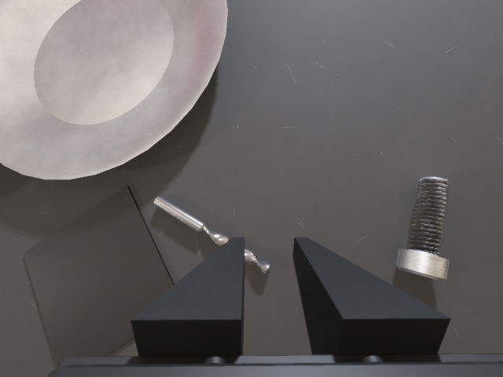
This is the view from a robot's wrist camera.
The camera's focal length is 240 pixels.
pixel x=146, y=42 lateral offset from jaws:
10.4 centimetres left
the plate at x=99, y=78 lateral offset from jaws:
14.9 centimetres left
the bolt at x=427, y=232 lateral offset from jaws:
9.5 centimetres right
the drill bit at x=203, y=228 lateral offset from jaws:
4.3 centimetres left
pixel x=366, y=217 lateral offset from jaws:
7.1 centimetres right
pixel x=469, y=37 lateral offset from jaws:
15.5 centimetres right
